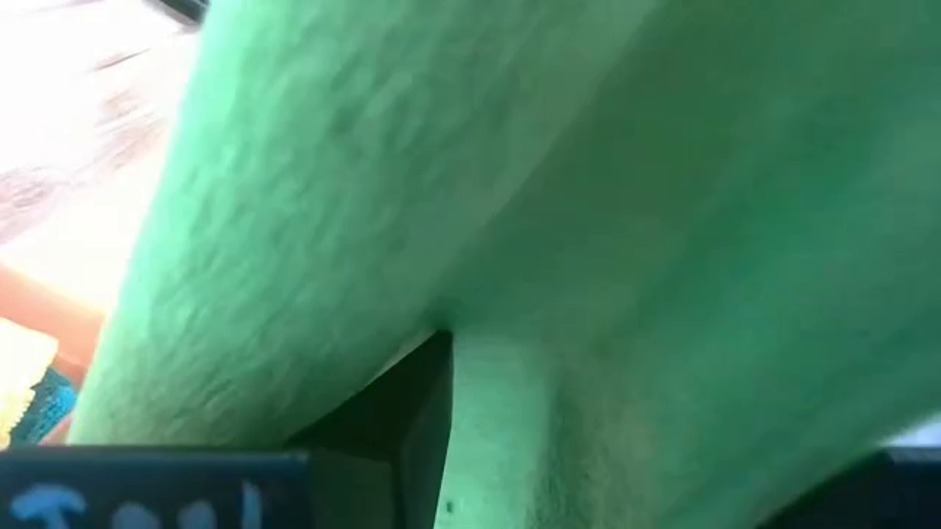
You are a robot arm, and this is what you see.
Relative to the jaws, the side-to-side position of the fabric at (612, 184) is 1.4 centimeters right.
